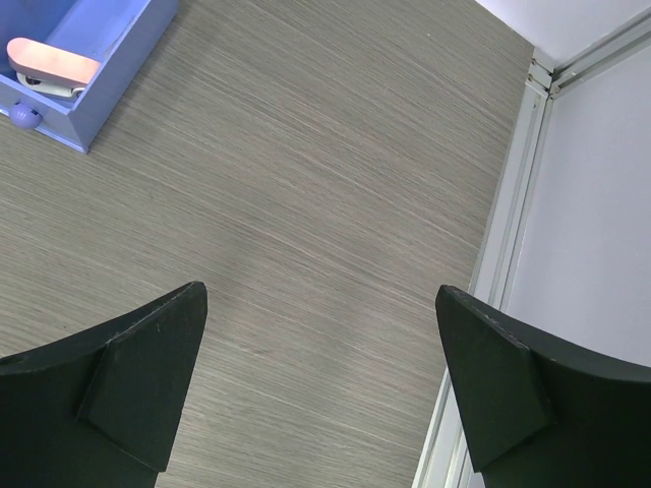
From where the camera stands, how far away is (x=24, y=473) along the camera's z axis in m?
0.066

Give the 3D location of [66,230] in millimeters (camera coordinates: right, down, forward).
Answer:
(-209, -11, 317)

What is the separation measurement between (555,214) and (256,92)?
0.400 meters

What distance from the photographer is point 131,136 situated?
347 millimetres

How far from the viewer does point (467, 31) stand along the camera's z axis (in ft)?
1.686

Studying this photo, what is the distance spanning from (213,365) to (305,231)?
148mm

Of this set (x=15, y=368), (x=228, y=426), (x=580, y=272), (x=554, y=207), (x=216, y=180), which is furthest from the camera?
(x=554, y=207)

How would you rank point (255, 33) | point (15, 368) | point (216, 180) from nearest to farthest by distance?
point (15, 368) → point (216, 180) → point (255, 33)

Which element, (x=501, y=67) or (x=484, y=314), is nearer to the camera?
(x=484, y=314)

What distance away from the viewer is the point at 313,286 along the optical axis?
38.4cm

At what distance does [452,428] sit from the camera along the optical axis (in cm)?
41.4

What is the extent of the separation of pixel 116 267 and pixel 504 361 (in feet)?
1.040

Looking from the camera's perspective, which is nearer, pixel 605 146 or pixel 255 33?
pixel 255 33

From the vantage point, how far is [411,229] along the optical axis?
433mm

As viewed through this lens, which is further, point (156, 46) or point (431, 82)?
point (431, 82)

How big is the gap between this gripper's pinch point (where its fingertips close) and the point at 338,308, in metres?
0.244

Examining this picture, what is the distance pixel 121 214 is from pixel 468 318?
12.17 inches

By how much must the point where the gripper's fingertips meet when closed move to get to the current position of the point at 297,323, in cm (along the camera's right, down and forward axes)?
(-2.4, 5.7, 22.2)

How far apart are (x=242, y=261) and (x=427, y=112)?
0.920 feet

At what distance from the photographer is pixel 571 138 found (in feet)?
1.772

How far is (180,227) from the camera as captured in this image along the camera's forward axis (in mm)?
349

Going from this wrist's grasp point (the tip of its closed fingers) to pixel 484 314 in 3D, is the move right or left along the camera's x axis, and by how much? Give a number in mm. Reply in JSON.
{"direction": "right", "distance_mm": 46}

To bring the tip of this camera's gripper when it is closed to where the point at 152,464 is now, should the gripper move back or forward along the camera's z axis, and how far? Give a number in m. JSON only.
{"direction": "back", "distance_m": 0.045}

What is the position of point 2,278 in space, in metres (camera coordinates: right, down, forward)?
(-0.244, 0.026, 0.297)

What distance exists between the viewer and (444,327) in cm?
13.9

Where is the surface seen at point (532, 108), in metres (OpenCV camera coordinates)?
(0.292, -0.192, 0.560)

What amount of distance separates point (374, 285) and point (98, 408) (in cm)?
34.1
